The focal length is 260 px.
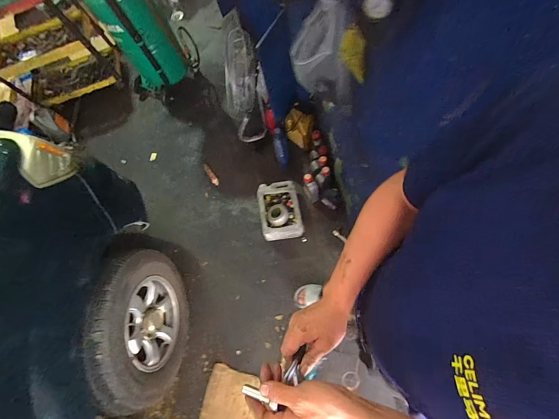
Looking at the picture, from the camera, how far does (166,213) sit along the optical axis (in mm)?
1759

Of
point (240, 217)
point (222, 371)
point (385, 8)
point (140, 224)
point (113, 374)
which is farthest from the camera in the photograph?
point (240, 217)

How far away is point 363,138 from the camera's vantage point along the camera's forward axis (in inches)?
35.91

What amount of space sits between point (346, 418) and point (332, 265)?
1.18 meters

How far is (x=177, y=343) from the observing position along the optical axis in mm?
1361

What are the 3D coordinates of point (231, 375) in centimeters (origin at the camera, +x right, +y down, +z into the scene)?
(-26.6, 91.6, 142.4)

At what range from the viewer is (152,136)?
6.602 ft

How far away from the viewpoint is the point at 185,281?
62.92 inches

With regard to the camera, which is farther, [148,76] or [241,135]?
[148,76]

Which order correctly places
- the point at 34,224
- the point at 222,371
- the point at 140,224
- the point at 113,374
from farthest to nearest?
the point at 222,371 → the point at 140,224 → the point at 34,224 → the point at 113,374

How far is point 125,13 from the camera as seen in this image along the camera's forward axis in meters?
1.66

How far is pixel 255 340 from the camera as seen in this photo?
1.48 meters

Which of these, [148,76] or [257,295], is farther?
[148,76]

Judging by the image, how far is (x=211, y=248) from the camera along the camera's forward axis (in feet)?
5.62

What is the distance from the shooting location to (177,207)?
5.846 ft

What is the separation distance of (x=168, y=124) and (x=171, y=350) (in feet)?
5.21

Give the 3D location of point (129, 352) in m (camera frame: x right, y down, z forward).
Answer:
(-0.597, 0.568, 1.032)

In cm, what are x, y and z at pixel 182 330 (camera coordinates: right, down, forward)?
(-54.9, 68.4, 146.4)

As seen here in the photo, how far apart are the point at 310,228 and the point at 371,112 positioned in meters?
0.91

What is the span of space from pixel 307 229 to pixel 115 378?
113.3 centimetres

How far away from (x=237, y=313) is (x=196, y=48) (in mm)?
2155

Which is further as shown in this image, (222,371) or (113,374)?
(222,371)

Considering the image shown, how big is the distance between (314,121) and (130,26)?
1.37 meters
